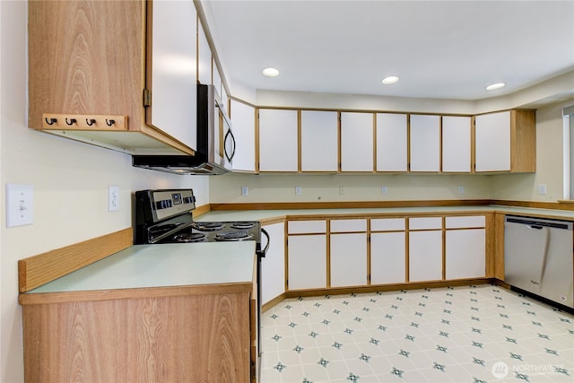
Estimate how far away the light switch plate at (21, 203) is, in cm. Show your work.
Edges: (19, 184), (19, 226)
Physical size ≈ 11.5 cm
Size in the image = 226 − 184 = 42 px
Focal length ≈ 250 px
Depth = focal length × physical size / size in the image = 250 × 11.5 / 42 = 68.5 cm
